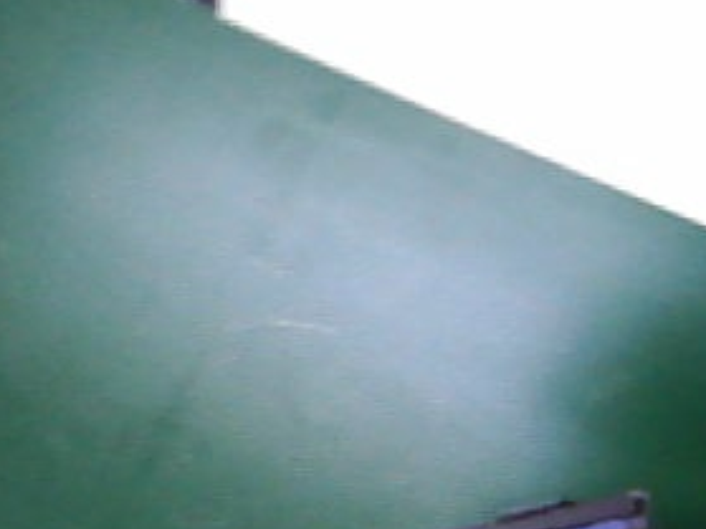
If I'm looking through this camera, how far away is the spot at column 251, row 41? Roughly 21.7cm
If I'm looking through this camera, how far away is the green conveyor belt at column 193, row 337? Roughly 21.6cm
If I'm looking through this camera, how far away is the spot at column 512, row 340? Roughly 20.3cm
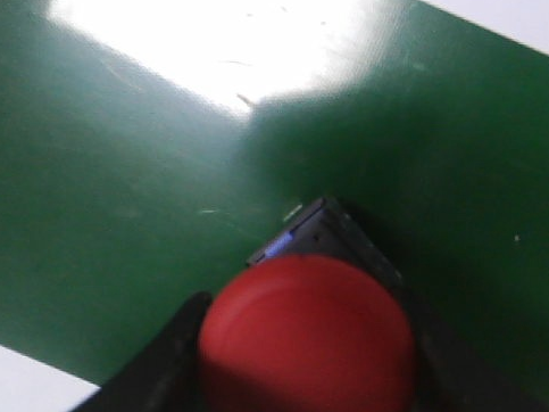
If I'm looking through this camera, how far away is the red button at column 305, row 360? Roughly 8.7cm
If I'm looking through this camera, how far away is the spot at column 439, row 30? Roughly 16.0cm
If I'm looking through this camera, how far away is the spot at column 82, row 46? Roughly 16.7cm
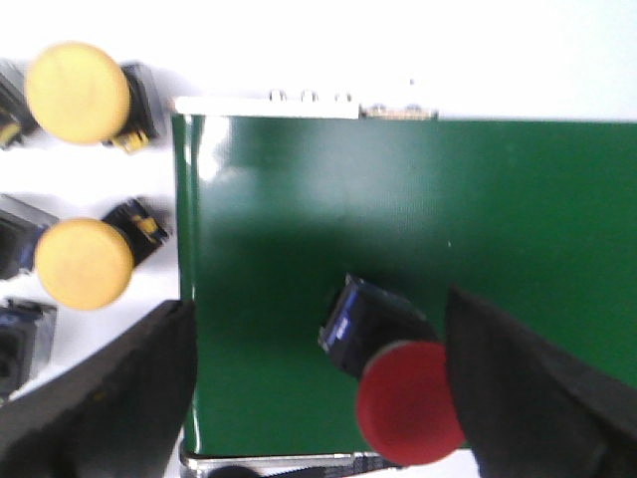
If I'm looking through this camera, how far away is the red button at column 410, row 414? Roughly 14.3cm
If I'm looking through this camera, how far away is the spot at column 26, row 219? Roughly 25.0cm
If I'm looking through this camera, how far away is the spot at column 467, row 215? Roughly 21.5cm
